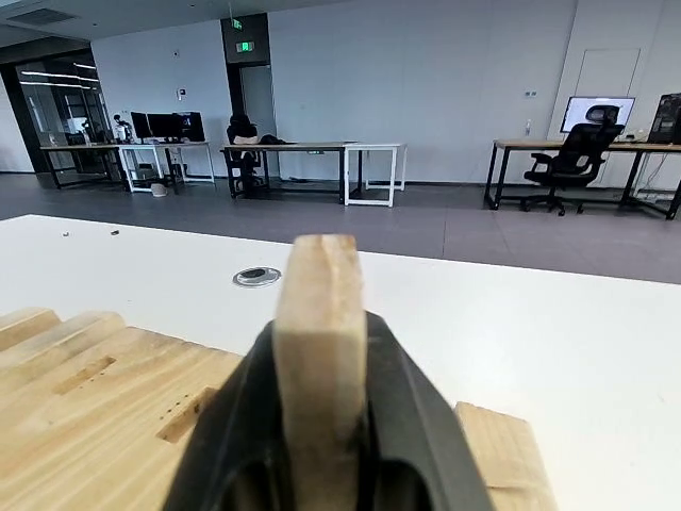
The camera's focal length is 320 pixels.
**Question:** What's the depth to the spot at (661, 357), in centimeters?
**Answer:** I'd say 23.7 centimeters.

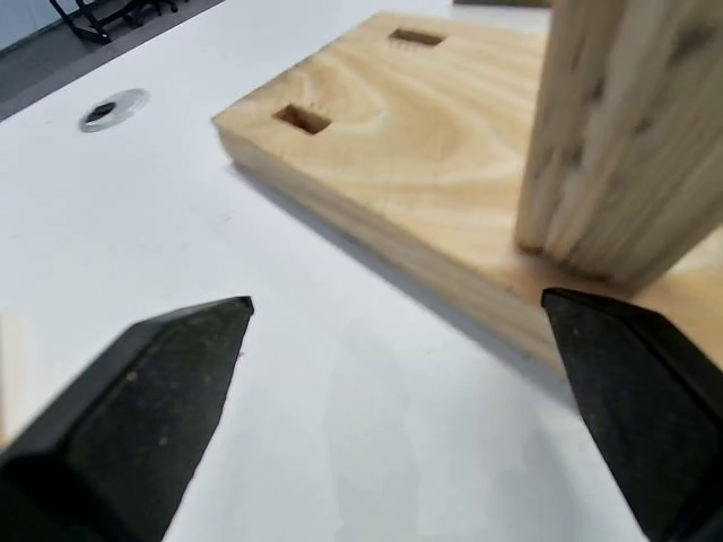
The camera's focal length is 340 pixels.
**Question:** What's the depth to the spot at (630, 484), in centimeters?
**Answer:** I'd say 6.4 centimeters.

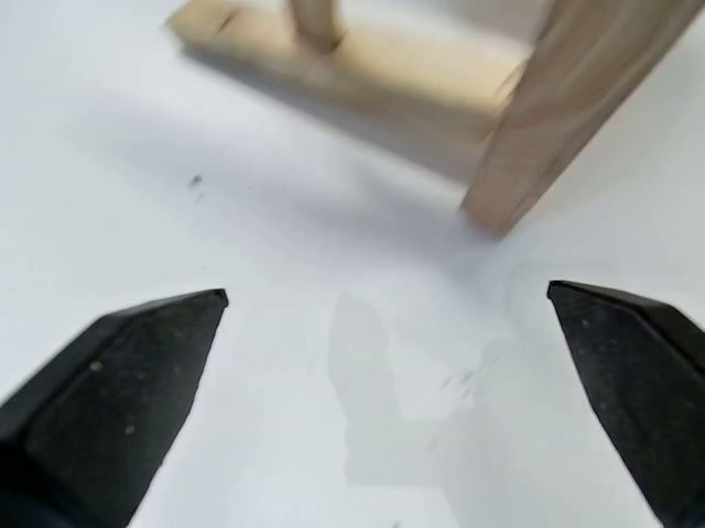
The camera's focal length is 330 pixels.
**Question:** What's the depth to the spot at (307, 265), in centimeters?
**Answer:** I'd say 16.7 centimeters.

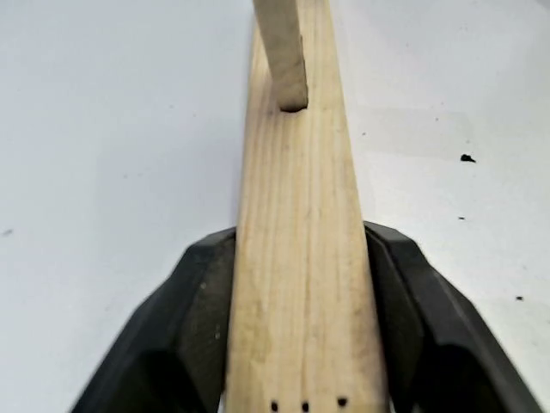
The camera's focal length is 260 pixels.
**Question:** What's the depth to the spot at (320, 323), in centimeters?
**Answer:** I'd say 7.1 centimeters.

